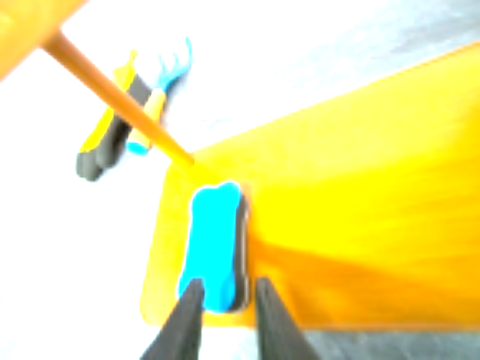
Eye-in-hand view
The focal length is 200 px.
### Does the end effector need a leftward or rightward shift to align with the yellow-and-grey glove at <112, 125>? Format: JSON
{"answer": "left"}

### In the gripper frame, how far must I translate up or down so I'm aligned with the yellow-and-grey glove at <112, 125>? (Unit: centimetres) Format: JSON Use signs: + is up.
{"up_cm": 1.9}

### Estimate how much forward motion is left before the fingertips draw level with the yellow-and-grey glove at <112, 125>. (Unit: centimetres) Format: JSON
{"answer_cm": 22.2}

